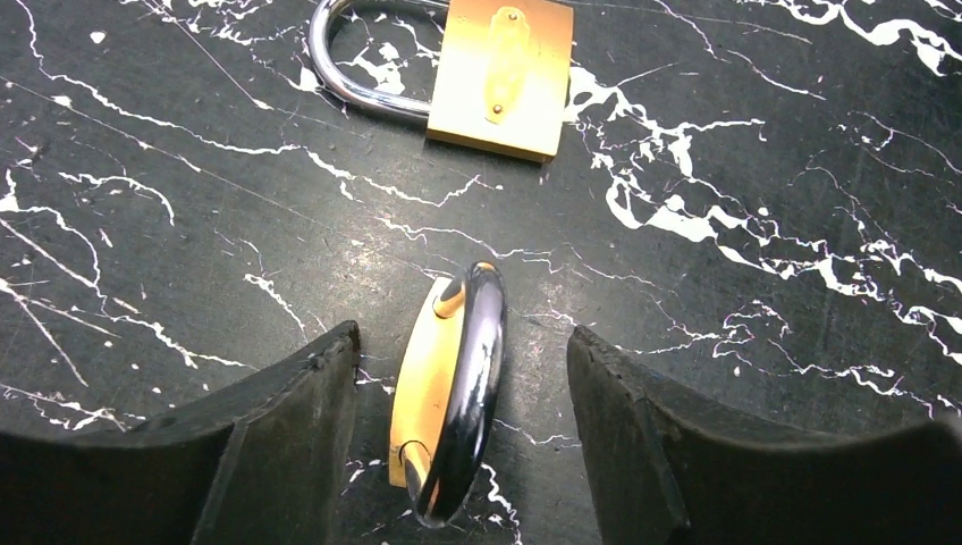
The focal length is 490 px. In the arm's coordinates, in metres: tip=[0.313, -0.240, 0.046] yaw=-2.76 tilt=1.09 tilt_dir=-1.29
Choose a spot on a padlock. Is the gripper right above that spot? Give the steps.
Padlock: at (496, 108)
Spot straight below the gripper: (448, 343)
Gap right in the picture ~ 0.014 m
Gap up in the picture ~ 0.085 m
Picture right, in the arm's axes = (cos(yaw), sin(yaw)) = (cos(-2.76), sin(-2.76)) = (-0.928, -0.372)
Picture up, in the arm's axes = (-sin(yaw), cos(yaw)) = (0.372, -0.928)
Move = gap right * picture right + gap up * picture up = 0.014 * (-0.928, -0.372) + 0.085 * (0.372, -0.928) = (0.019, -0.084) m
Goal = tip + move = (0.313, -0.240) + (0.019, -0.084) = (0.332, -0.324) m
Length of the move = sqrt(0.019**2 + (-0.084)**2) = 0.086 m
Lined up (within 0.02 m)? 0.086 >= 0.02, so no
